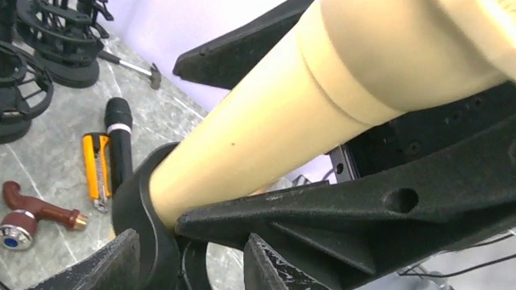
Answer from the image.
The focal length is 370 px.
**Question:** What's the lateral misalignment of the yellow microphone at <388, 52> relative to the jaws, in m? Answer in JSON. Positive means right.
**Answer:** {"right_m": 0.050}

